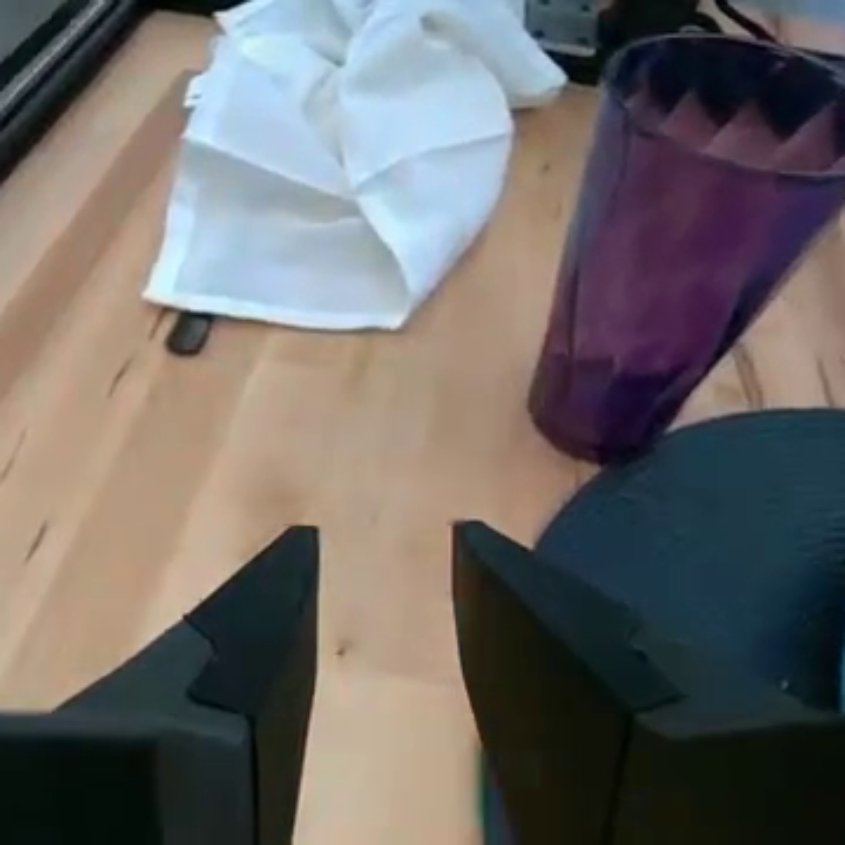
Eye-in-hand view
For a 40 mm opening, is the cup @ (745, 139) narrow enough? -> no
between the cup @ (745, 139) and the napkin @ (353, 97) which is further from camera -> the napkin
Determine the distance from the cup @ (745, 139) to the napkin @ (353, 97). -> 224 mm
